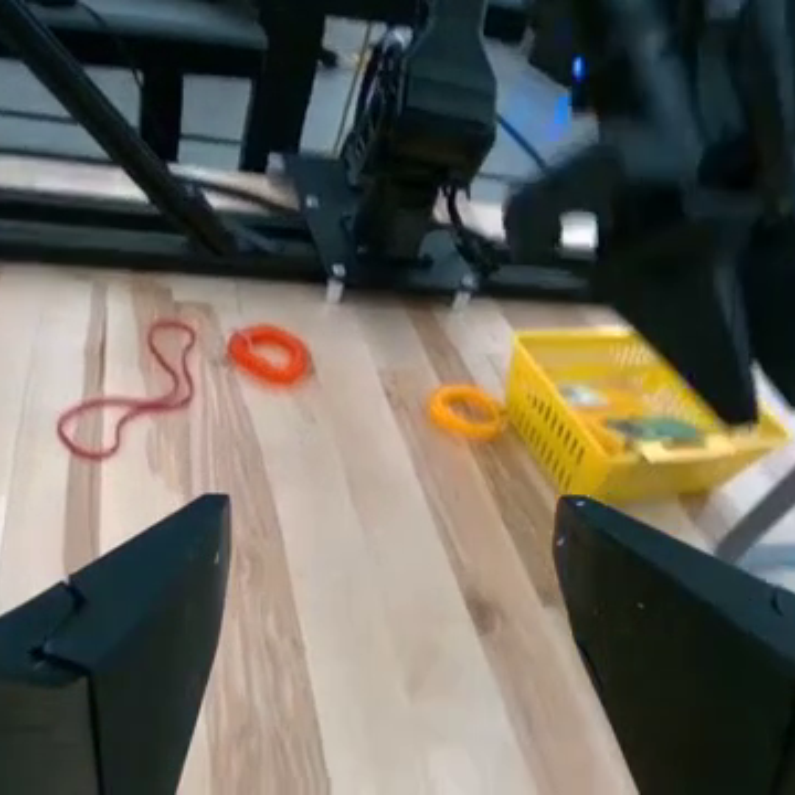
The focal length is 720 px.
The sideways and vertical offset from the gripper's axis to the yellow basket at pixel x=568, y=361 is 15.3 centimeters to the right and 8.9 centimeters down.
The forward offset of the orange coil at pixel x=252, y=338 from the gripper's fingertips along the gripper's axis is 36.9 centimeters.
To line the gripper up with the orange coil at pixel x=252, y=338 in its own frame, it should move 5.9 centimeters to the left and 7.5 centimeters down.
